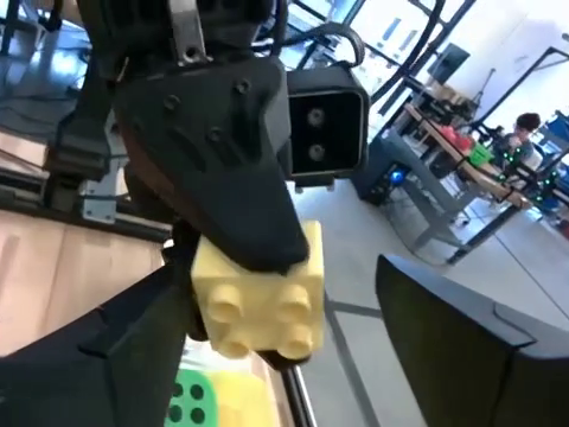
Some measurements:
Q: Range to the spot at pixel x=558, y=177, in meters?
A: 4.15
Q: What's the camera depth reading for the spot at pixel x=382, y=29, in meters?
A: 4.59
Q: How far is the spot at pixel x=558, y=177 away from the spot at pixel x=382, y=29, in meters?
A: 2.49
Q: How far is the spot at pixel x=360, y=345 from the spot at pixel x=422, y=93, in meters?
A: 2.79
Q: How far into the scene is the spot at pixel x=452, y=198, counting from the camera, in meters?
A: 3.24
